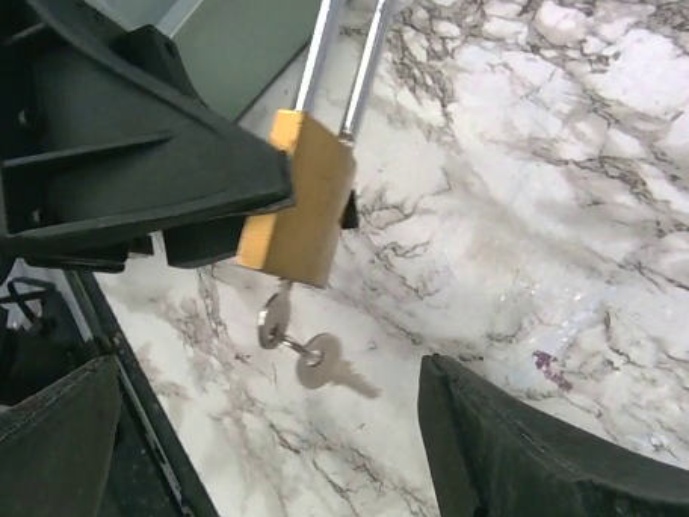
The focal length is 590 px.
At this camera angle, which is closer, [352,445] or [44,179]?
[44,179]

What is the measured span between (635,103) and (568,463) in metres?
0.30

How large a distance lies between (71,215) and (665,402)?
25.5cm

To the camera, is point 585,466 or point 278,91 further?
point 278,91

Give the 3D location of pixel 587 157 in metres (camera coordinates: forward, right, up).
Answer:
(0.330, 0.129, 0.053)

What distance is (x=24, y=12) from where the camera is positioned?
6.81 inches

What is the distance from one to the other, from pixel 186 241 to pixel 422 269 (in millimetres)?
167

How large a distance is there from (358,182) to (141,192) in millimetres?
256

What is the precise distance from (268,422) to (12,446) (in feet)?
0.98

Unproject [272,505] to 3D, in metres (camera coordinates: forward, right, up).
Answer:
(0.350, -0.044, -0.150)

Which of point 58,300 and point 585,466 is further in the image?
point 58,300

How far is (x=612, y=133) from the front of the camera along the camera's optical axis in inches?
12.91

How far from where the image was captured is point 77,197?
0.17 m

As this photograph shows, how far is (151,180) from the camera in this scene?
0.16 metres

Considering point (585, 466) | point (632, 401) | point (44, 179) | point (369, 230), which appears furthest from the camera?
point (369, 230)

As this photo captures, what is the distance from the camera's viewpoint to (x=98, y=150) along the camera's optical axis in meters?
0.16

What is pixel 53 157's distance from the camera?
0.16 meters

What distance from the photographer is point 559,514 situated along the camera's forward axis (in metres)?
0.07

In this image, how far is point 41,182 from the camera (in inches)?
6.59

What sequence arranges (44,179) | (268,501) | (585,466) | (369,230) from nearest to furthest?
(585,466)
(44,179)
(268,501)
(369,230)

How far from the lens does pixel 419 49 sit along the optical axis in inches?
16.66

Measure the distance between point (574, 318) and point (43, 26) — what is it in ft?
0.85

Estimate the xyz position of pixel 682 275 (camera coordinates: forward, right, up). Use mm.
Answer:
(285, 155, -8)
